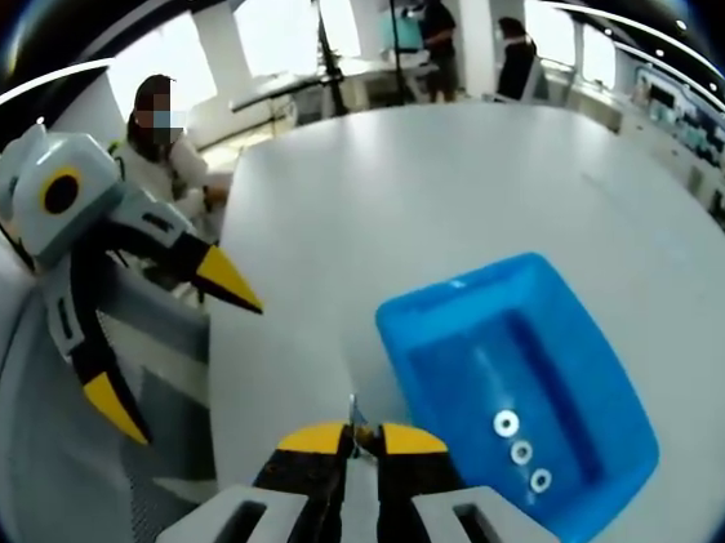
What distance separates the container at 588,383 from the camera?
about 12.1 centimetres
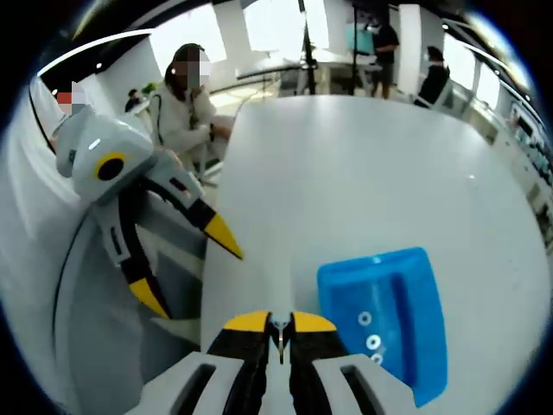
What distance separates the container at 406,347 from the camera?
about 13.7 centimetres
